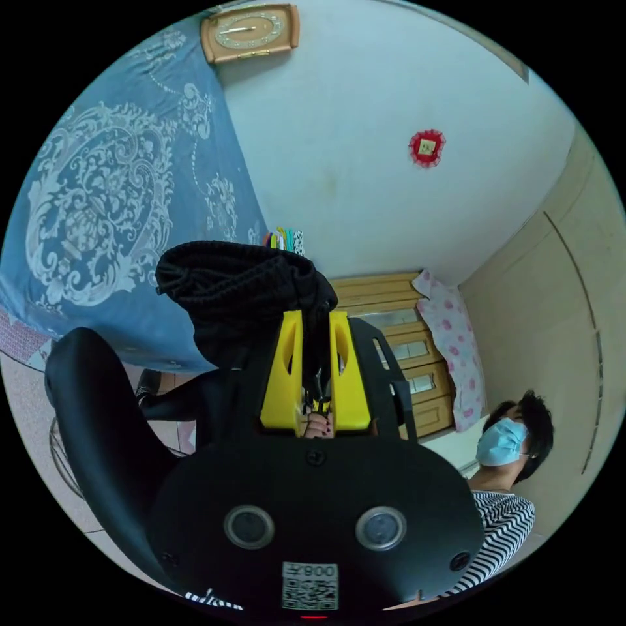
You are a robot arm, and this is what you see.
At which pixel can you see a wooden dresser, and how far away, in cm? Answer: [398, 339], 239 cm
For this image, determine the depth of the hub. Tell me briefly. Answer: I don't see any hub in this image.
